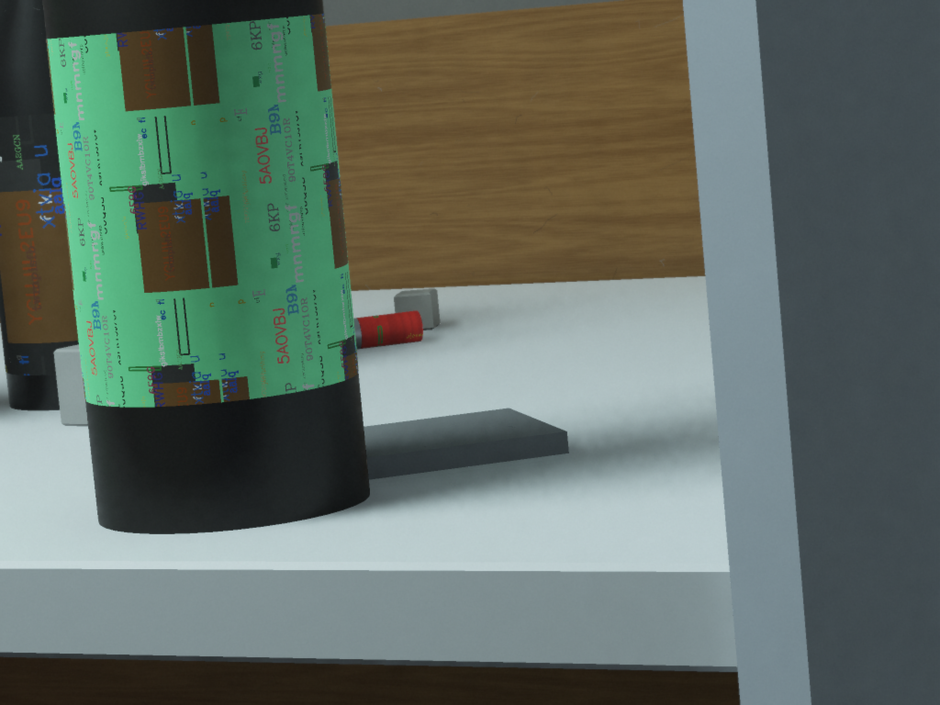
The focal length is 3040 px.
<question>Depth estimate for the point at (305,251), please.
A) 62.7 centimetres B) 94.2 centimetres C) 27.7 centimetres D) 41.7 centimetres</question>
<answer>B</answer>
<question>Depth estimate for the tile at pixel (459,442), please.
A) 210.4 centimetres B) 432.3 centimetres C) 102.4 centimetres D) 888.3 centimetres</question>
<answer>C</answer>
<question>Depth estimate for the block at pixel (420,305), please.
A) 90.9 centimetres B) 57.6 centimetres C) 143.4 centimetres</question>
<answer>C</answer>
<question>Depth estimate for the point at (431,3), please.
A) 906.6 centimetres B) 455.5 centimetres</question>
<answer>B</answer>
<question>Depth estimate for the point at (17,163), please.
A) 56.9 centimetres B) 186.7 centimetres C) 125.6 centimetres D) 84.5 centimetres</question>
<answer>C</answer>
<question>Depth estimate for the point at (289,429), please.
A) 43.1 centimetres B) 94.1 centimetres C) 205.5 centimetres D) 448.9 centimetres</question>
<answer>B</answer>
<question>Tell me how far into the scene the point at (174,468) sits, measured from the camera.
A) 207.4 centimetres B) 308.4 centimetres C) 93.8 centimetres D) 139.5 centimetres</question>
<answer>C</answer>
